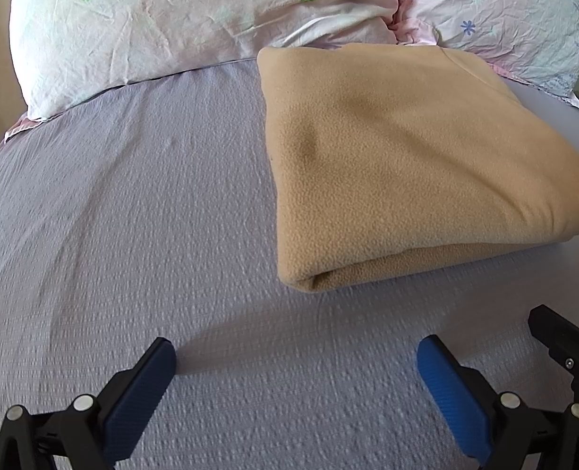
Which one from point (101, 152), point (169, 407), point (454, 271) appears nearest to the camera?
point (169, 407)

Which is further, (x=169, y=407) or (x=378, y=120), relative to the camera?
(x=378, y=120)

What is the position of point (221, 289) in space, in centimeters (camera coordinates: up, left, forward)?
(-2.4, 3.0, 12.3)

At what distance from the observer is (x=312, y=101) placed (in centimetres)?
14.3

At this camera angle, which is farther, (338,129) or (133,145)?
(133,145)

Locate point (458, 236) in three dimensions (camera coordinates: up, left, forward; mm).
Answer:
(1, -70, 105)

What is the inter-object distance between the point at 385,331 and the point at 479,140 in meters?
0.12

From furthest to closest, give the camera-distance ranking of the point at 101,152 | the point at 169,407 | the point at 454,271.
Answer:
1. the point at 101,152
2. the point at 454,271
3. the point at 169,407

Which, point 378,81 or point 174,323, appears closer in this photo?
point 174,323

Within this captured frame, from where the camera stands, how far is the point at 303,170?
12.1 centimetres

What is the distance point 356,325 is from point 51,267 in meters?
0.18

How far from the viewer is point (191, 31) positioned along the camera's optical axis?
23.8 centimetres

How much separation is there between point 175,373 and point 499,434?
0.374 ft

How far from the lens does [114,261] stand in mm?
132

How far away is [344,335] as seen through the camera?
0.361ft

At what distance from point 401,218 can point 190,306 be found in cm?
9.5

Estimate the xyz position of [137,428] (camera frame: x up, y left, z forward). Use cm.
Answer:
(-5.7, 4.7, 6.3)

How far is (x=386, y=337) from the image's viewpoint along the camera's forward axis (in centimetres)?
10.9

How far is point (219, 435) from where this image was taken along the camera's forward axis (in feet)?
0.28

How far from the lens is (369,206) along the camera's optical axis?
0.11 metres

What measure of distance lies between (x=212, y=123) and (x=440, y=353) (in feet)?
0.68

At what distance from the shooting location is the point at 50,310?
11.6cm
